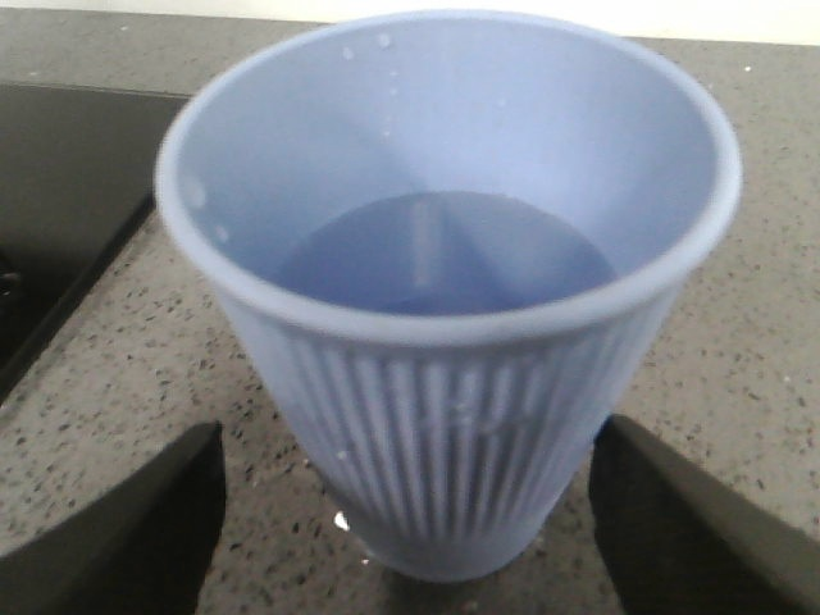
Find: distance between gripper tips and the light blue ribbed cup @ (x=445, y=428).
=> I'd put it at 37 mm.
